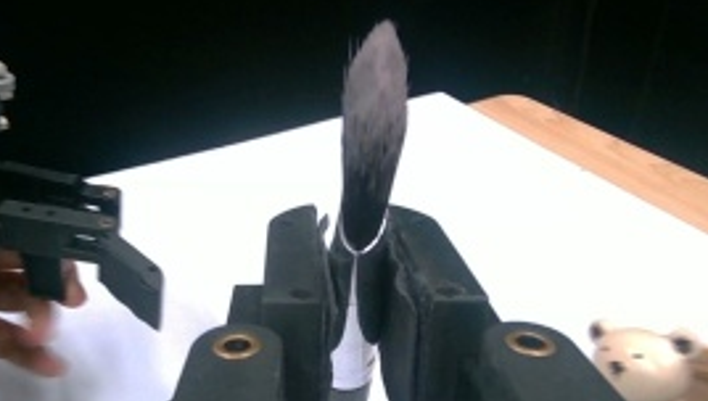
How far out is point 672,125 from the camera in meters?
1.473

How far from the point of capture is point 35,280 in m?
0.244

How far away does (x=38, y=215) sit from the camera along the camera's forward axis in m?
0.222

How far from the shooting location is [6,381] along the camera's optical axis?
300 millimetres

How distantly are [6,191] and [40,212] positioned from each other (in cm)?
2.5

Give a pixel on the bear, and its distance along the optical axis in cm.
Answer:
(645, 365), 18.3 cm

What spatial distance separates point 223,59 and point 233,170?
42.4 cm

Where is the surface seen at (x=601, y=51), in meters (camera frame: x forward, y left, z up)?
(1.470, -0.597, 0.363)

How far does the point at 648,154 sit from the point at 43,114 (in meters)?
0.723

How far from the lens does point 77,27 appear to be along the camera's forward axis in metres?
0.734

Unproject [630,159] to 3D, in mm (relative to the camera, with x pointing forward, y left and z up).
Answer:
(541, -246, 36)

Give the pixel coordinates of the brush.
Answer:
(373, 109)

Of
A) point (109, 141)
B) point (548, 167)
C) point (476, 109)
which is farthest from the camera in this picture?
point (109, 141)

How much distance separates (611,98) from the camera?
1.506m

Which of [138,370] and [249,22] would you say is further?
[249,22]

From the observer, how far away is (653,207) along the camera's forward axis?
44.3 cm

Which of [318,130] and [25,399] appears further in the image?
[318,130]

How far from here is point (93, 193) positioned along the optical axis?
24.7 centimetres

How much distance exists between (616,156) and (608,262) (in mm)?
190
